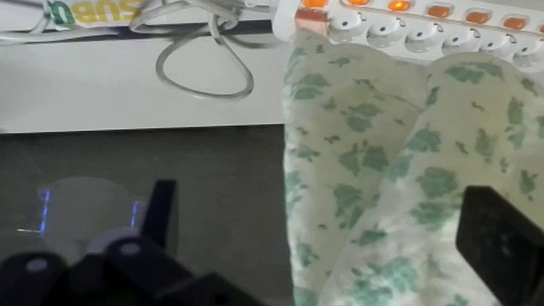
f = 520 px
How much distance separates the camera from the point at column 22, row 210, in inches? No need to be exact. 27 inches.
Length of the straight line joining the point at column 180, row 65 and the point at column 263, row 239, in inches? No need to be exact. They're about 10 inches apart.
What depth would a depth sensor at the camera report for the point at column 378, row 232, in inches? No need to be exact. 8 inches.
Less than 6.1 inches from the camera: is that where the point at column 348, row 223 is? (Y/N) N.
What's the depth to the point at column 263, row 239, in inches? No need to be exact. Somewhere near 27 inches.
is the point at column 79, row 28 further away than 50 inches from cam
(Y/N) N.
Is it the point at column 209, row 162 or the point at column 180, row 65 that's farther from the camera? Farther: the point at column 209, row 162
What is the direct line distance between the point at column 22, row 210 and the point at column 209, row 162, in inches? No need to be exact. Somewhere around 10 inches.
